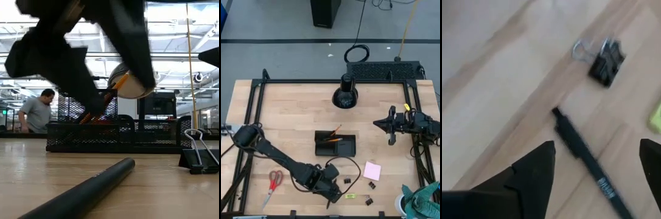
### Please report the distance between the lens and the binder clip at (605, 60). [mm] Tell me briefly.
About 165 mm from the camera.

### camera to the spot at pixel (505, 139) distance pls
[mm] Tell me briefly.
Maybe 151 mm.

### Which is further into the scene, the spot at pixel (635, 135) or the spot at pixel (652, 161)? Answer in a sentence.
The spot at pixel (635, 135) is the more distant one.

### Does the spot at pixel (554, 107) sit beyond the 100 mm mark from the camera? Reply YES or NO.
YES

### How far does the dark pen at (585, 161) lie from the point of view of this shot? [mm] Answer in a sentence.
It's 155 mm away.

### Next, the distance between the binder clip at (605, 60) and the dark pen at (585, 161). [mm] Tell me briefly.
87 mm or so.

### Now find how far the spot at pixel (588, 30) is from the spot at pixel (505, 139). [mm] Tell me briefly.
Close to 113 mm.

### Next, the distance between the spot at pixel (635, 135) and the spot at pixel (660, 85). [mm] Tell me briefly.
56 mm or so.

